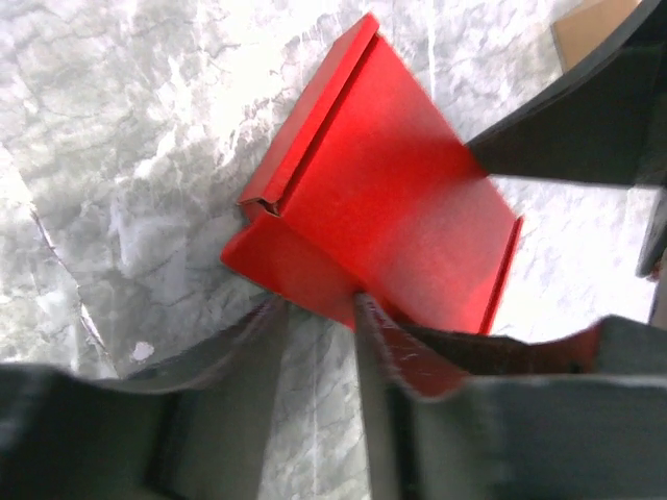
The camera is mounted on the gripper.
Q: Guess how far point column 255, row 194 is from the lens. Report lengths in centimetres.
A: 12.7 cm.
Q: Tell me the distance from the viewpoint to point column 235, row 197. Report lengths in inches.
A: 5.7 in.
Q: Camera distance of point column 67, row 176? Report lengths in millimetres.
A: 114 mm.
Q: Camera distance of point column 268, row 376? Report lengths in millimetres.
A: 136 mm.
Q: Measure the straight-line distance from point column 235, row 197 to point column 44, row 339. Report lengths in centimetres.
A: 7.0 cm.
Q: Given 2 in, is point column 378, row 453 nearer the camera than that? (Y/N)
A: N.
